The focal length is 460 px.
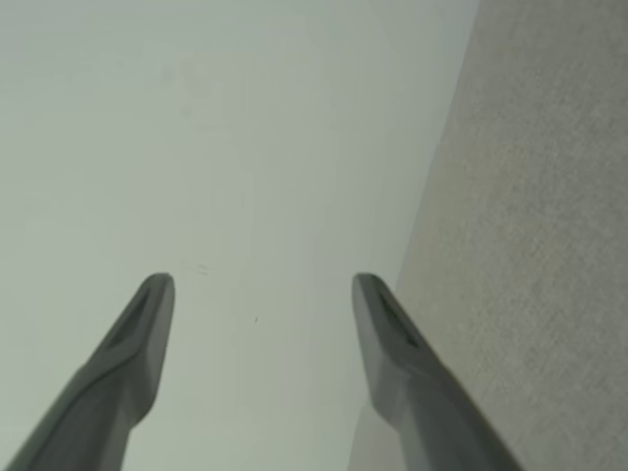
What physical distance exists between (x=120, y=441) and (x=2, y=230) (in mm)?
721

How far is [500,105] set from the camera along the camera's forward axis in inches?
11.48

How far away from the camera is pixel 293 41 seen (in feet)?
1.713

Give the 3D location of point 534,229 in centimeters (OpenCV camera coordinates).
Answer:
(11.1, -0.3, 24.3)

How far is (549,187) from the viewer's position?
0.233 meters

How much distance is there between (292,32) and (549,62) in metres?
0.338

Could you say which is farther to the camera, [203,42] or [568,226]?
[203,42]

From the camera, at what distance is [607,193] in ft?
0.647

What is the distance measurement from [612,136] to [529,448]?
0.492 ft

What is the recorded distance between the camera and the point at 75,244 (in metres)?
0.657

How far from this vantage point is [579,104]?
0.219 meters

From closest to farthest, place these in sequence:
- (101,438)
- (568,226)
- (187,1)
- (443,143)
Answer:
(101,438), (568,226), (443,143), (187,1)

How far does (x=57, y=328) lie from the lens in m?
0.751

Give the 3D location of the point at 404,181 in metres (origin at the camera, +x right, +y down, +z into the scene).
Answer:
(0.118, -0.072, 0.625)

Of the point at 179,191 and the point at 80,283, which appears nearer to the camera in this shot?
the point at 179,191

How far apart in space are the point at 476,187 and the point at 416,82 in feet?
0.935

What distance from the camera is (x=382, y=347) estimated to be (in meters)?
0.084

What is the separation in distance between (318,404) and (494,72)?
0.735m

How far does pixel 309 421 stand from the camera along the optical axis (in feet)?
3.003

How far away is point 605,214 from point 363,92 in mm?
400

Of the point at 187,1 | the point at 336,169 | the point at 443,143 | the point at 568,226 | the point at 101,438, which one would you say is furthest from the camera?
the point at 336,169

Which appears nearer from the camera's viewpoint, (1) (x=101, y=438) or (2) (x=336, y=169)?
(1) (x=101, y=438)

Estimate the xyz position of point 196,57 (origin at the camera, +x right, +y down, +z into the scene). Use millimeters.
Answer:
(-139, -209, 525)
